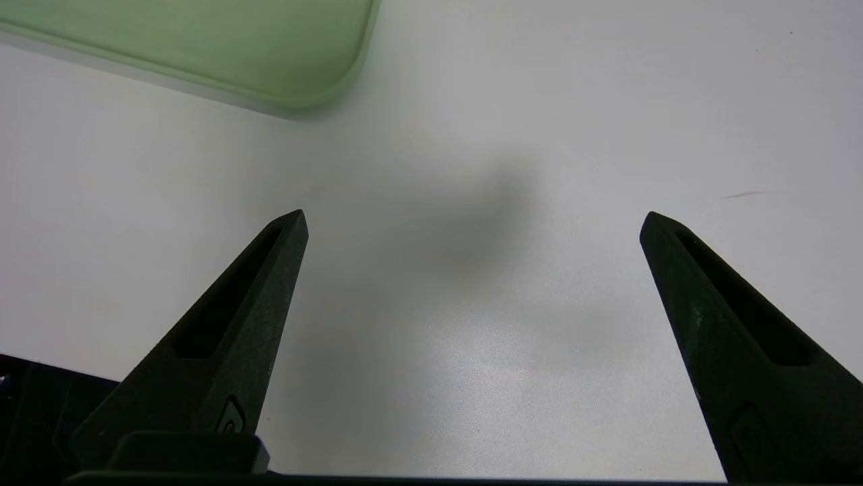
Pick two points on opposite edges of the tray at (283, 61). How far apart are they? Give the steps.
True size ~ 14.4 cm
Opposite edges: (57, 58), (365, 58)
Size in pixels = 365 - 57 = 308 px
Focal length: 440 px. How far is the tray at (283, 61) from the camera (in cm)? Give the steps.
Distance from the camera = focal length * true size / size in pixels = 440 * 14.4 / 308 = 20.6 cm
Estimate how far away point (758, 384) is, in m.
0.070
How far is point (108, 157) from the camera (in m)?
0.205
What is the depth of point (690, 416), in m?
0.216
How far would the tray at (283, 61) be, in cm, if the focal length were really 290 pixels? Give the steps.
Distance from the camera = focal length * true size / size in pixels = 290 * 14.4 / 308 = 13.6 cm
